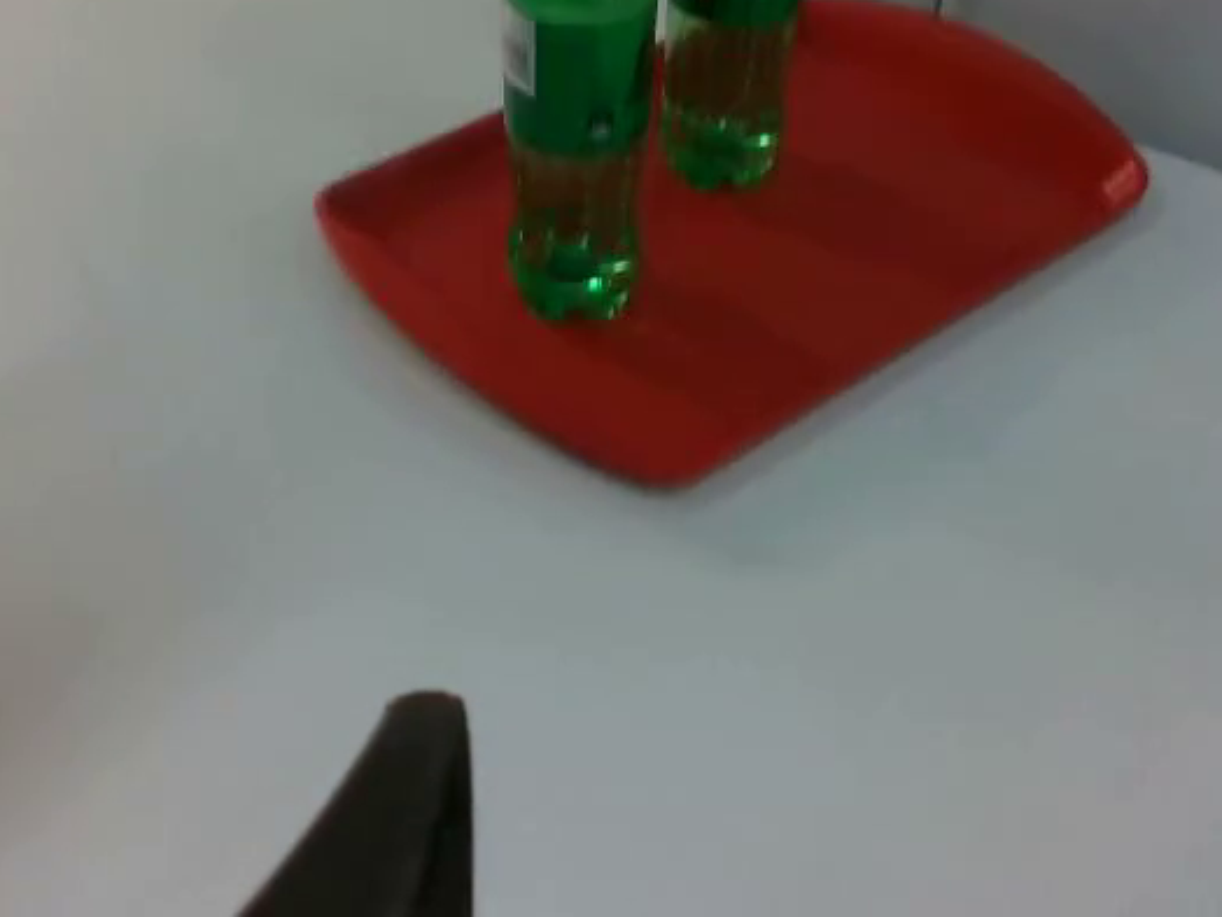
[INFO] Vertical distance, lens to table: 417 millimetres
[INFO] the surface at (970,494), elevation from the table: 0 millimetres
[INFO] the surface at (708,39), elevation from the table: 86 millimetres
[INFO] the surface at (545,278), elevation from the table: 23 millimetres
